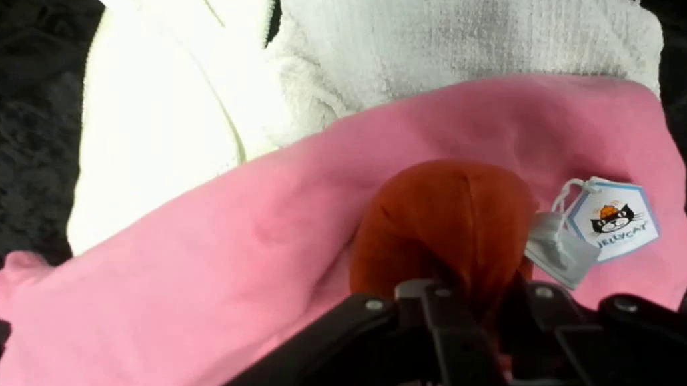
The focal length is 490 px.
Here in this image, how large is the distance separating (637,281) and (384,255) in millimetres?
155

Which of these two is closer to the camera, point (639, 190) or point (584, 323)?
point (584, 323)

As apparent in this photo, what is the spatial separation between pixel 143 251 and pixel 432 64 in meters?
0.168

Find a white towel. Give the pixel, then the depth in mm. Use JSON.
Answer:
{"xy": [468, 23], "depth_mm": 229}

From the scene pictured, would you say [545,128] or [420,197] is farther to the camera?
[545,128]

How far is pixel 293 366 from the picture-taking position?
97 mm

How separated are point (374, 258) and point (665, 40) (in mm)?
217

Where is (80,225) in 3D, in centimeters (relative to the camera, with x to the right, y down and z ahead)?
(-14.5, 1.9, 28.1)

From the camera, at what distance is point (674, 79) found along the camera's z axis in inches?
10.07

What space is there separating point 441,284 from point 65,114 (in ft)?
0.849

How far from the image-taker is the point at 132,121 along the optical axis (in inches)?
10.50

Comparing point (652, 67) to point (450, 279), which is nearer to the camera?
point (450, 279)

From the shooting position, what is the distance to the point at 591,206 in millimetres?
219

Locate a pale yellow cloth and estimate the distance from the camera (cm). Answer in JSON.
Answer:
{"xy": [142, 182], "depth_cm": 26.6}

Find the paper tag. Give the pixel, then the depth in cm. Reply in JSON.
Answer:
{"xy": [615, 218], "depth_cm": 22.0}

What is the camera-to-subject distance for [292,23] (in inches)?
10.01

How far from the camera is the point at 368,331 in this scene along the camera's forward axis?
0.114 metres

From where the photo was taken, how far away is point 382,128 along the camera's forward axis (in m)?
0.225

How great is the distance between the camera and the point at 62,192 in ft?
0.996

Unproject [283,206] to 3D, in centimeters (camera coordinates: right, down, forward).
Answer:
(-2.7, 0.6, 22.9)

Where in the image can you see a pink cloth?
(202, 282)
